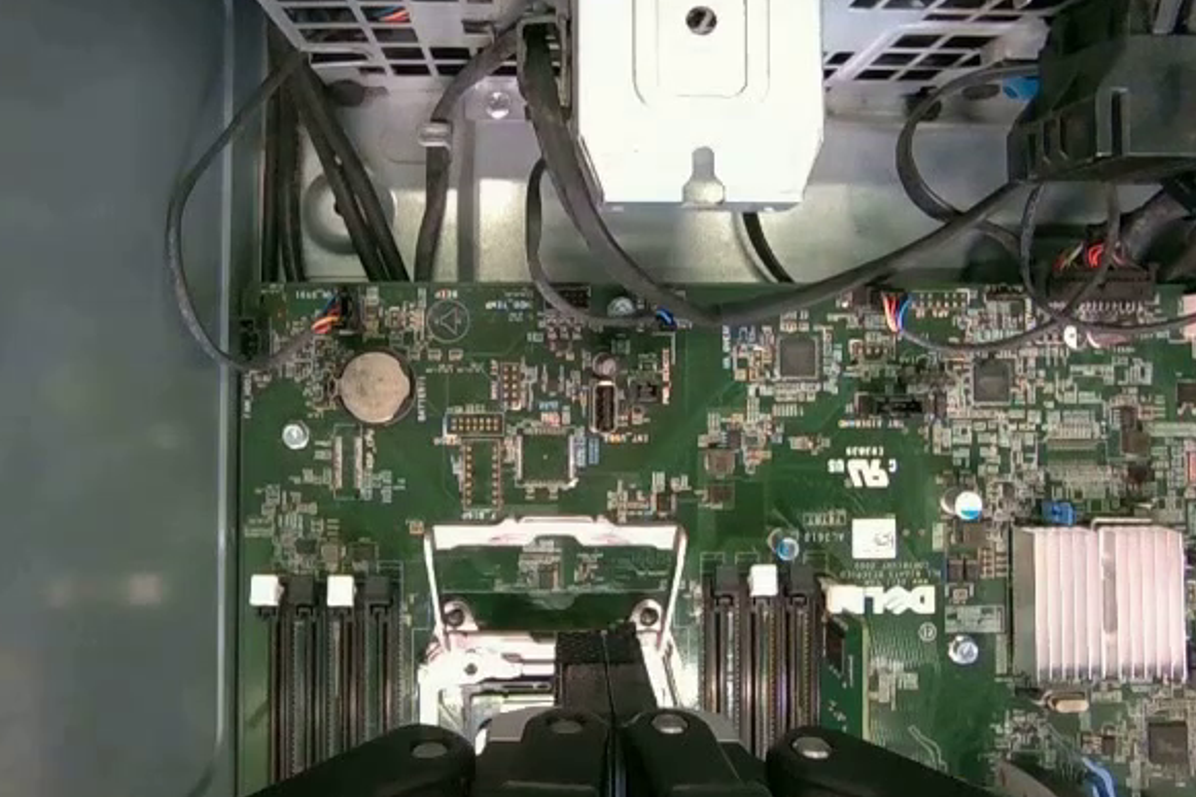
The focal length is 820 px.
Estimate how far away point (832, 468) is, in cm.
23.9
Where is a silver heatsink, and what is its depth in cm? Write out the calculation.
Pixel: (1100, 594)
Edges: (1099, 528), (1099, 678)
Span in pixels = 678 - 528 = 150 px
Actual span ~ 4.3 cm
Distance from the camera = focal length * actual span / span in pixels = 820 * 4.3 / 150 = 23.5 cm
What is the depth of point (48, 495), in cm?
14.9
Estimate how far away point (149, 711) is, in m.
0.186
